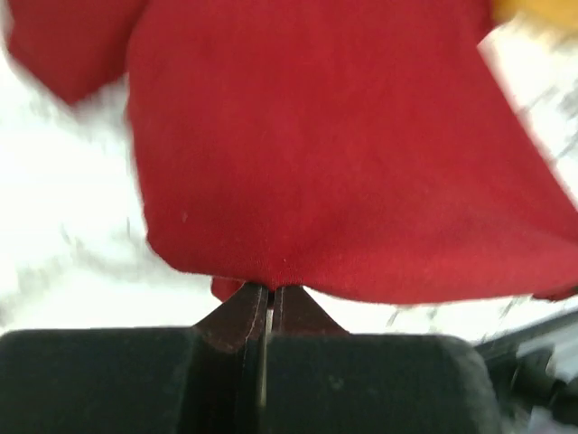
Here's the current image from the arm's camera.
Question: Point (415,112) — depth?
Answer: 30.4 cm

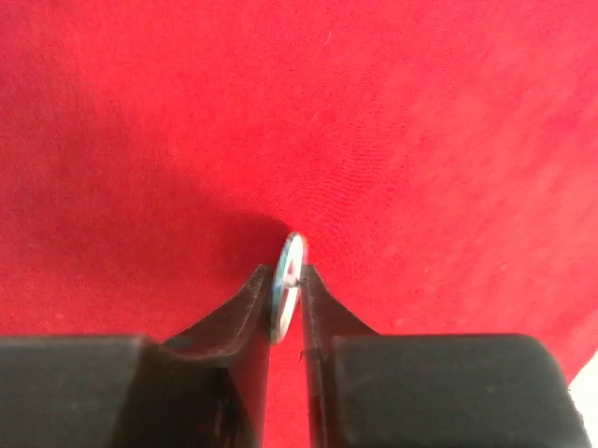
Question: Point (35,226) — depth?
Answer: 12.8 cm

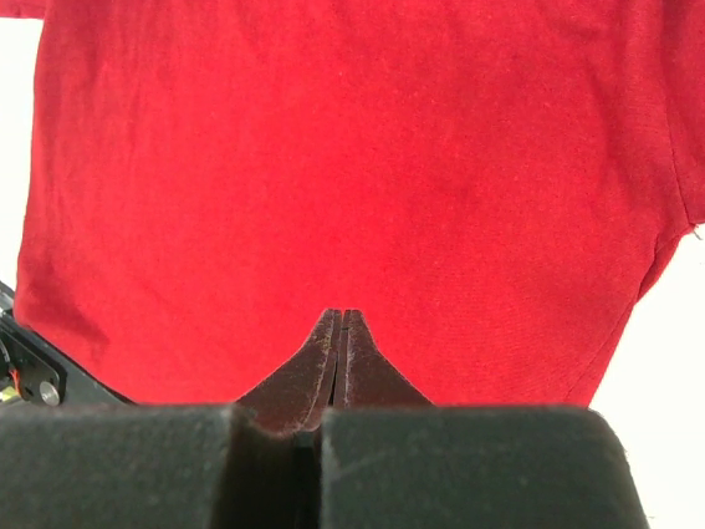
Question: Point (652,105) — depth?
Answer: 22.3 cm

